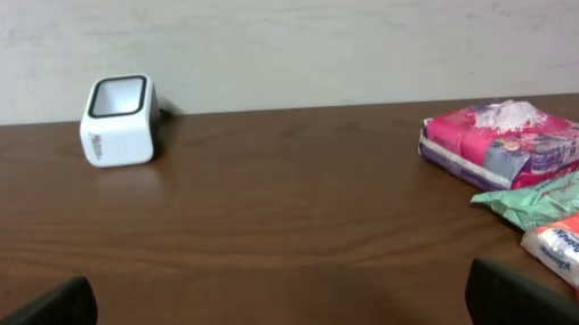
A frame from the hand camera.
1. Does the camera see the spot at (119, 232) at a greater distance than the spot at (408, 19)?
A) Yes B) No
B
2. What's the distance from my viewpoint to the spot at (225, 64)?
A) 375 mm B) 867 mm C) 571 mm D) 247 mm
C
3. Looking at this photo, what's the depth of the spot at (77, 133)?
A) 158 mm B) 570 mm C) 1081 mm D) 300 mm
B
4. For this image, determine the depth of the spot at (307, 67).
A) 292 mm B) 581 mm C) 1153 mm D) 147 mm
B
